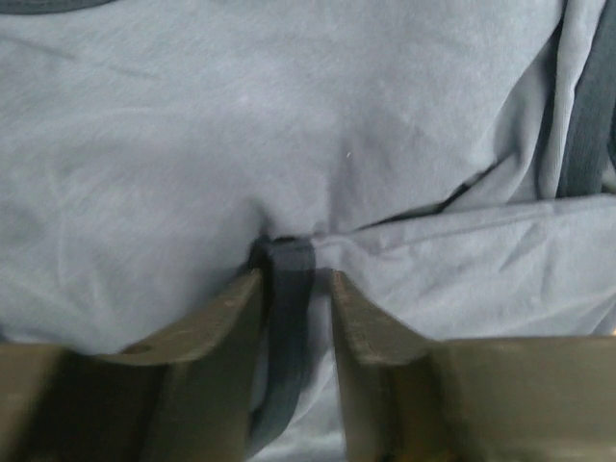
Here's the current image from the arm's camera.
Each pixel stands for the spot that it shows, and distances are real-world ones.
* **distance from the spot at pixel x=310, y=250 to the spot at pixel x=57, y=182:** 9.4cm
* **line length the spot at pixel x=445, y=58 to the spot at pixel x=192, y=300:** 13.1cm
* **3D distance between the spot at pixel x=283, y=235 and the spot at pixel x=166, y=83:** 7.3cm
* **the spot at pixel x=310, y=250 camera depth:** 14.3cm
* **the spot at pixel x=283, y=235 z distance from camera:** 15.8cm
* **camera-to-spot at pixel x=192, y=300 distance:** 15.7cm
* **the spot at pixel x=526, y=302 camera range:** 15.2cm
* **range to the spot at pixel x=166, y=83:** 13.9cm
